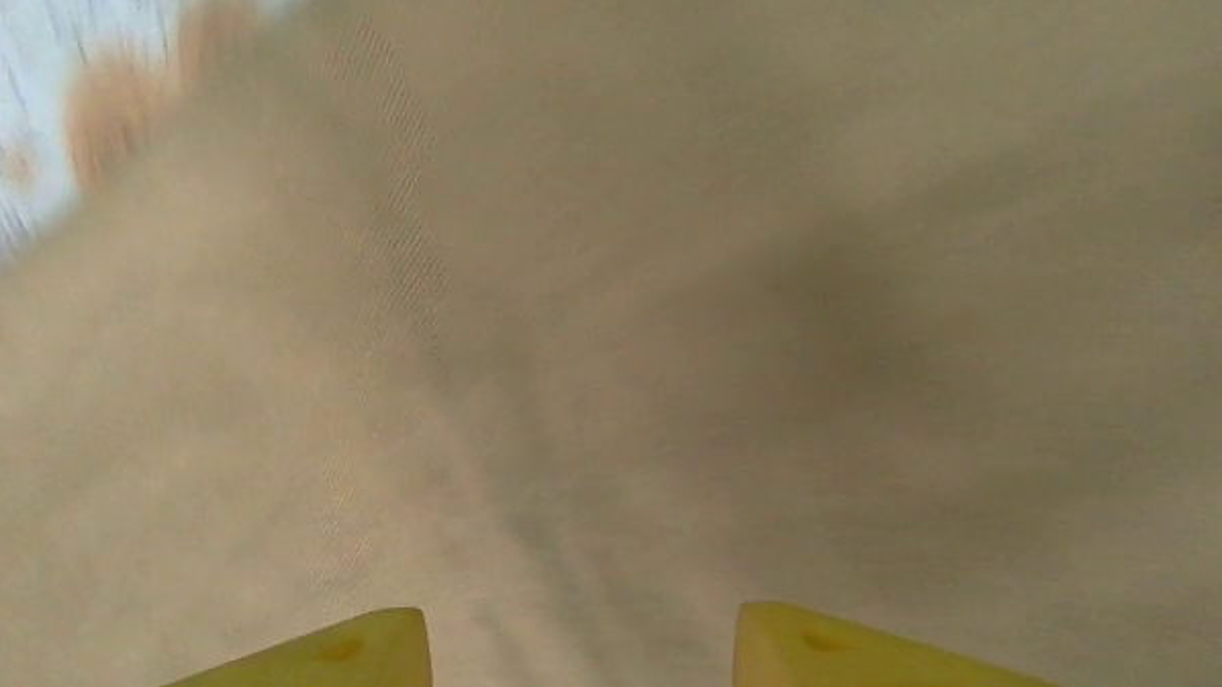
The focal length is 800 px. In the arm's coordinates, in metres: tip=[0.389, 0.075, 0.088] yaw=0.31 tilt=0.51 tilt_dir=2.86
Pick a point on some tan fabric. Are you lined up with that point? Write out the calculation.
Tan fabric: at (706, 230)
Spot straight below the gripper: (730, 470)
Error right in the image ~ -0.005 m
Error up in the image ~ 0.047 m
Image right, in the arm's axes = (cos(yaw), sin(yaw)) = (cos(0.31), sin(0.31)) = (0.952, 0.305)
Image up, in the arm's axes = (-sin(yaw), cos(yaw)) = (-0.305, 0.952)
Move = error right * image right + error up * image up = -0.005 * (0.952, 0.305) + 0.047 * (-0.305, 0.952) = (-0.019, 0.043) m
New position = tip + move = (0.389, 0.075) + (-0.019, 0.043) = (0.370, 0.118) m
Distance to move = sqrt((-0.019)**2 + 0.043**2) = 0.047 m
Lined up (within 0.02 m)? 0.047 >= 0.02, so no
